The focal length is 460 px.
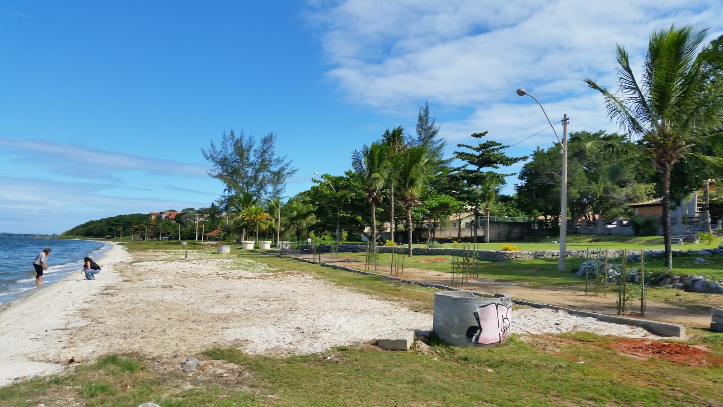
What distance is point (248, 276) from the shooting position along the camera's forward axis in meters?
19.4

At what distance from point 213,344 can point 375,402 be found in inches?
141

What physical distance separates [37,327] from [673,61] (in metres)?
19.6

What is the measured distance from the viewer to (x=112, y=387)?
5371mm

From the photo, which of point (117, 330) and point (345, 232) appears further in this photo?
point (345, 232)

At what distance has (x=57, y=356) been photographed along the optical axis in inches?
271

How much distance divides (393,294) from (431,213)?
27.3 m

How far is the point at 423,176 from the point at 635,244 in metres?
14.3

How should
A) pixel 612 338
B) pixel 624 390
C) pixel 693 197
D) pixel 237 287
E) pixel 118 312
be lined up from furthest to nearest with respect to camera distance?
pixel 693 197
pixel 237 287
pixel 118 312
pixel 612 338
pixel 624 390

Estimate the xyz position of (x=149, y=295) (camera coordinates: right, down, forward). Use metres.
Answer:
(-6.26, 2.71, 13.59)

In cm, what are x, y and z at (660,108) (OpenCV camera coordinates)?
(1035, -329, 1593)

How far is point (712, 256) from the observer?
60.5 ft

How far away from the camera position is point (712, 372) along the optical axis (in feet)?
19.7

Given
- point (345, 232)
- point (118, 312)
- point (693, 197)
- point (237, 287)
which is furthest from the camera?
point (345, 232)

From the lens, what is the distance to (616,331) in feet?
28.1

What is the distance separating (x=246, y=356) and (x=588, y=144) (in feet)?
49.1

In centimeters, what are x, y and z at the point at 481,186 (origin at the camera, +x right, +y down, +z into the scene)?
(1217, -176, 4672)

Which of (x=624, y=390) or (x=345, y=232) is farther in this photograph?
(x=345, y=232)

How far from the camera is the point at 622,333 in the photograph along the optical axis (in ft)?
27.6

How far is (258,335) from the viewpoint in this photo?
8.19 m

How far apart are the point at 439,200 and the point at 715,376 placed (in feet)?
110

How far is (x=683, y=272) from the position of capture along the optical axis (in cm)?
1547
